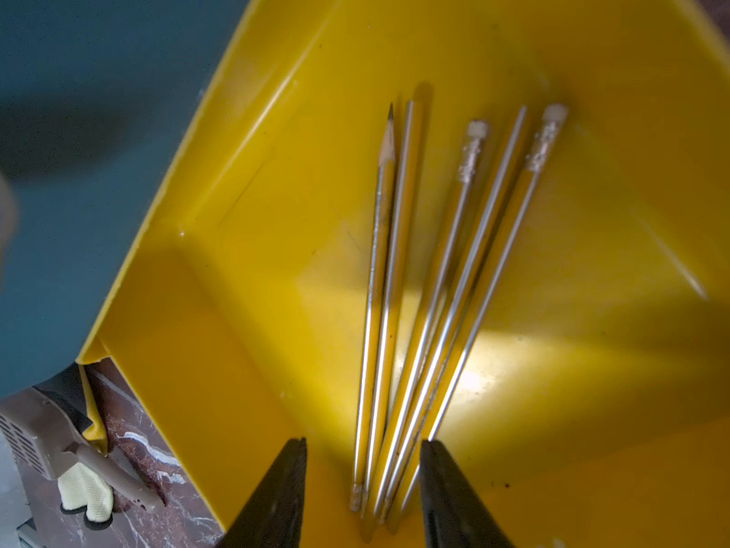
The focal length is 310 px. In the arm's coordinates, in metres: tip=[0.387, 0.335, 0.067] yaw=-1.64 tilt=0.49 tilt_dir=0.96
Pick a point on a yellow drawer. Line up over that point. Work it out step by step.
Yellow drawer: at (266, 284)
Spot straight below the gripper: (408, 377)
Gap right in the picture ≈ -0.077 m
Gap up in the picture ≈ 0.031 m
Picture right, in the arm's axes = (cos(yaw), sin(yaw)) = (cos(-1.64), sin(-1.64)) = (-0.069, -0.998)
Picture up, in the arm's axes = (-sin(yaw), cos(yaw)) = (0.998, -0.069)
Move = gap right × picture right + gap up × picture up = -0.077 × (-0.069, -0.998) + 0.031 × (0.998, -0.069) = (0.036, 0.075) m
Target = tip + move = (0.387, 0.335) + (0.036, 0.075) = (0.423, 0.410) m
Distance to move = √(0.036² + 0.075²) = 0.083 m
Already lined up (within 0.02 m)? 0.083 ≥ 0.02, so no
